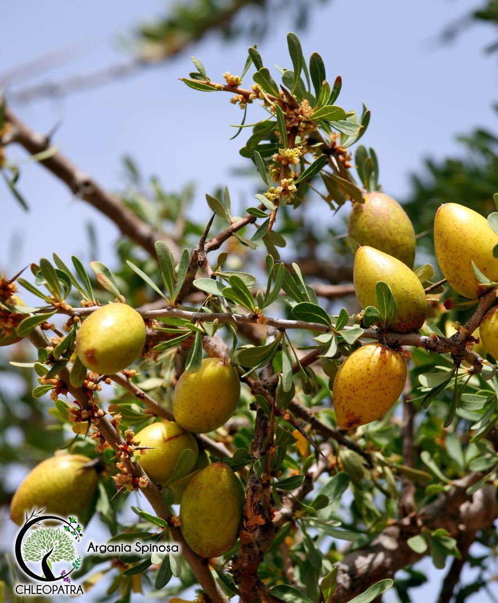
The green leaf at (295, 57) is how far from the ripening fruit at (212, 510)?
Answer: The straight-line distance between the ripening fruit at (212, 510) and the green leaf at (295, 57) is 150 millimeters.
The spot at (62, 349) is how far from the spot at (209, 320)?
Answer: The straight-line distance between the spot at (209, 320) and the spot at (62, 349) is 47 millimeters.
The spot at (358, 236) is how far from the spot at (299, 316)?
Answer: The straight-line distance between the spot at (299, 316) and the spot at (358, 236) is 56 millimeters.
